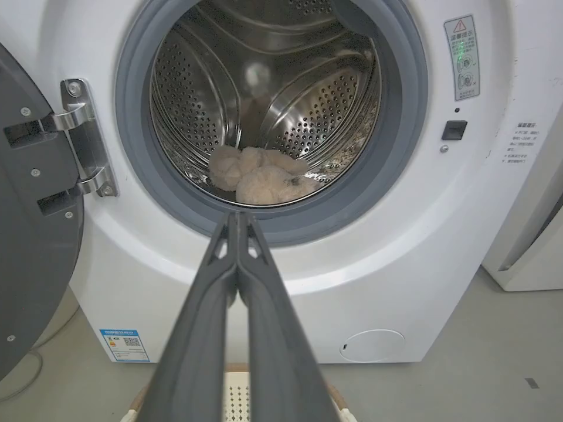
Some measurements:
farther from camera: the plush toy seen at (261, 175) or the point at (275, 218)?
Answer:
The plush toy seen at (261, 175) is further away.
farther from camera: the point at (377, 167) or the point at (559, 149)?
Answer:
The point at (559, 149) is further away.
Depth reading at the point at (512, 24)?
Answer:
Maybe 27.0 cm.
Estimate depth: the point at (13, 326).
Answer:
Close to 27.5 cm.
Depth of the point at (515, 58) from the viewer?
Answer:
It's roughly 28.6 cm from the lens.
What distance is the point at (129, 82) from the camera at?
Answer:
Depth: 27.5 cm.
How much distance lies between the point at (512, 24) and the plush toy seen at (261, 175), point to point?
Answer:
38.3 cm
